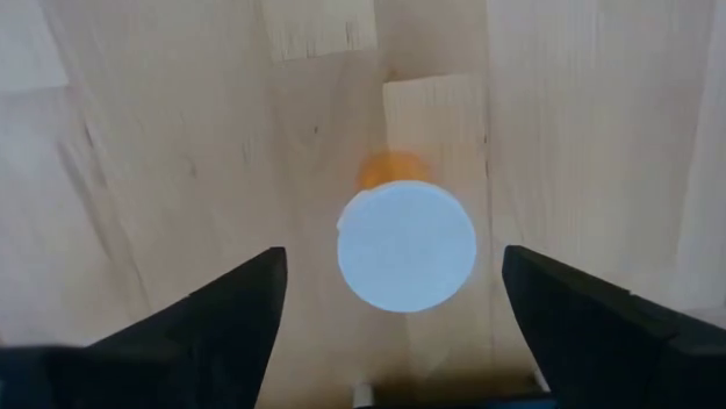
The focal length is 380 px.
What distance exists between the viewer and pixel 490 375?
0.221 m

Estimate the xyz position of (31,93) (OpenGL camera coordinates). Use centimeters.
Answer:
(-15.4, 5.2, -17.1)

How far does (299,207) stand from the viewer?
18.7cm

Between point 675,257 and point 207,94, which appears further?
point 675,257

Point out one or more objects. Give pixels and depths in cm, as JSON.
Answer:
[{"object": "orange bottle", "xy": [405, 245], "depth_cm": 11.7}]

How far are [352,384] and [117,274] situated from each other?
0.480 feet

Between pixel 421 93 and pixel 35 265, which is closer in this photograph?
pixel 421 93

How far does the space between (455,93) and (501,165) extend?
0.041 m

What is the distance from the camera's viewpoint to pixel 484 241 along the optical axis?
0.192 metres

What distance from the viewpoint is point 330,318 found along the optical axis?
20.9 centimetres

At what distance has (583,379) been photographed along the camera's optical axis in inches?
2.95

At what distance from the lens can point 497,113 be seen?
170 millimetres

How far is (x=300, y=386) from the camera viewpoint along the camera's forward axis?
0.740 ft

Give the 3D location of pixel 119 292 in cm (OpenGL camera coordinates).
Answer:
(-13.5, -4.9, -20.6)

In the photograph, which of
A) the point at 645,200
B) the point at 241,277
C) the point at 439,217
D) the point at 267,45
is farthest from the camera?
the point at 645,200

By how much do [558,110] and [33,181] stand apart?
0.257 m

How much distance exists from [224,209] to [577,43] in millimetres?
180

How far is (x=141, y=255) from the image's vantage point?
0.649ft
